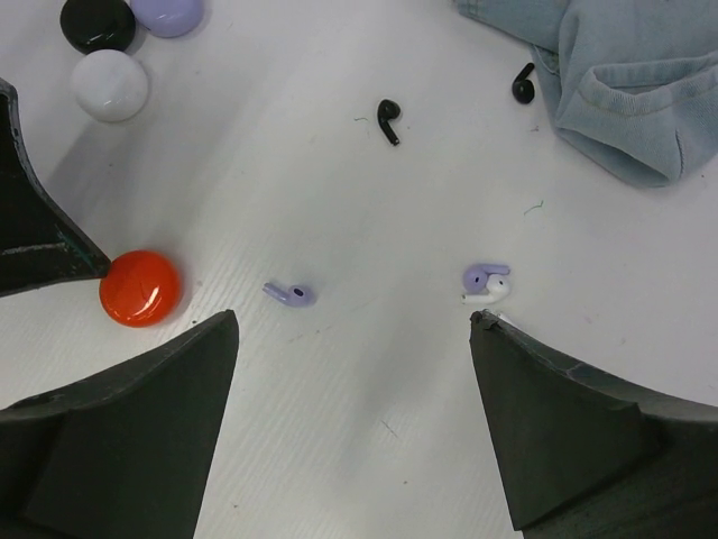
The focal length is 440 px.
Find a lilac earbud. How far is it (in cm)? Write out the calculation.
Location: (297, 297)
Opposite edges: (265, 294), (315, 297)
Span in pixels = √((315 − 265)² + (297 − 294)²) = 50 px
True span ≈ 3.2 cm
Distance = focal length × true span ÷ span in pixels = 440 × 3.2 ÷ 50 = 28.2 cm
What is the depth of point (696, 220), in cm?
30.1
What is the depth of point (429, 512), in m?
0.267
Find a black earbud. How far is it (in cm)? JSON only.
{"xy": [522, 89], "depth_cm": 30.7}
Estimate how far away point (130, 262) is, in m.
0.271
